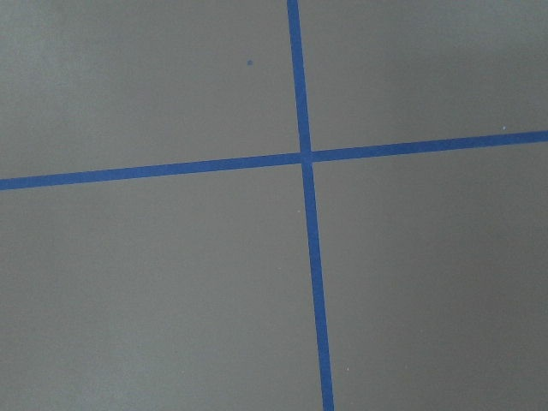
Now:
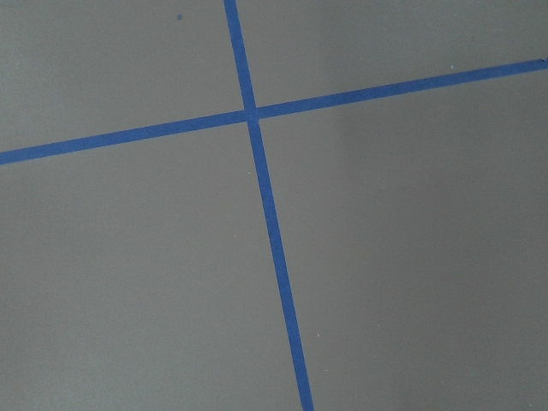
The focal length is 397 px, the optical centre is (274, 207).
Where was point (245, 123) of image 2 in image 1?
[299, 165]
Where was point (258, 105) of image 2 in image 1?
[313, 149]
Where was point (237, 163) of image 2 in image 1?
[289, 201]
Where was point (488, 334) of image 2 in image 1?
[514, 389]
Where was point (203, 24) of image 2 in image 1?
[270, 71]
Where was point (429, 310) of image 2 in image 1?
[457, 359]
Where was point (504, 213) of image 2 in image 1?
[542, 274]
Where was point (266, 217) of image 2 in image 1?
[310, 253]
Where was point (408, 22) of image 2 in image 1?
[465, 82]
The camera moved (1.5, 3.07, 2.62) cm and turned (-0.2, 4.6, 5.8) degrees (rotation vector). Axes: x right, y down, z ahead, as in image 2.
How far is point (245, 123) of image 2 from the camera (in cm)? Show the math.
Match in image 1: (299, 165)
Lens distortion: small
Corrected for the turn = (299, 165) rotated by (0.2, -4.6, -5.8) degrees = (263, 163)
Parallax in y = 163 - 123 = 40 px
Pixels from centre = 163 - 207 = -44 px
Depth = (focal length * move down - pixels from centre * move ahead) / parallax = (397 * 3.07 - (-44) * 2.62) / 40 = (1218.79 - (-115.28)) / 40 = 1334.07 / 40 = 33.4 cm
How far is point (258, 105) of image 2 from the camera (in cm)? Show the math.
Match in image 1: (313, 149)
Lens distortion: small
Corrected for the turn = (313, 149) rotated by (0.2, -4.6, -5.8) degrees = (275, 146)
Parallax in y = 146 - 105 = 41 px
Pixels from centre = 146 - 207 = -61 px
Depth = (focal length * move down - pixels from centre * move ahead) / parallax = (397 * 3.07 - (-61) * 2.62) / 41 = (1218.79 - (-159.82)) / 41 = 1378.61 / 41 = 33.6 cm
